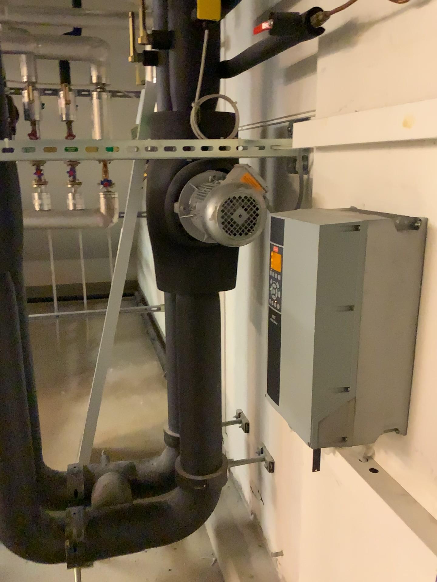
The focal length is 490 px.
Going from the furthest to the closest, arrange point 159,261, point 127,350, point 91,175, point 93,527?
point 91,175, point 127,350, point 93,527, point 159,261

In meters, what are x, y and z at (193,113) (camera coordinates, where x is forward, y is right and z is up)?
(1.35, -0.07, 0.48)

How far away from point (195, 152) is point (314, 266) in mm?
649

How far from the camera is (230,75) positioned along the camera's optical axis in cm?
144

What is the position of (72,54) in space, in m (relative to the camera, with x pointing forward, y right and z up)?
(2.66, -0.79, 1.26)

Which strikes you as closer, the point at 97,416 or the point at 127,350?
the point at 97,416

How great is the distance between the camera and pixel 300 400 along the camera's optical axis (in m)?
0.92

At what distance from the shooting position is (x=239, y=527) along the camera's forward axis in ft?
6.59

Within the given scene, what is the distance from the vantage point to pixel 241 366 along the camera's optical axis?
208cm

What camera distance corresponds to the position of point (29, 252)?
3.88 meters

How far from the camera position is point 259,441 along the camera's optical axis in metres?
1.97

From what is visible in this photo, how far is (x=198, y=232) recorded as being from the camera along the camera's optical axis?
1.19m

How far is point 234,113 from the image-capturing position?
184 centimetres

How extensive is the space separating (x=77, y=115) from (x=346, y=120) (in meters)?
3.18

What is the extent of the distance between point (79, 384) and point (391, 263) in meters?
3.19

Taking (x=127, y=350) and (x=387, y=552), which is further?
(x=127, y=350)

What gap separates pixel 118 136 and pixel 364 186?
10.5ft

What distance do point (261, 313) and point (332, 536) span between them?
2.30ft

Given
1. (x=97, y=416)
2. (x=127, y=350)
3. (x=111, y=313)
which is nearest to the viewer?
(x=111, y=313)

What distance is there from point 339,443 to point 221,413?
134cm

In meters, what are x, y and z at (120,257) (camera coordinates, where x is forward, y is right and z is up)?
(2.31, -0.46, 0.13)

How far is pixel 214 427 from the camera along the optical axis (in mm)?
1758

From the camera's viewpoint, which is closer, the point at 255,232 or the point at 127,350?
the point at 255,232
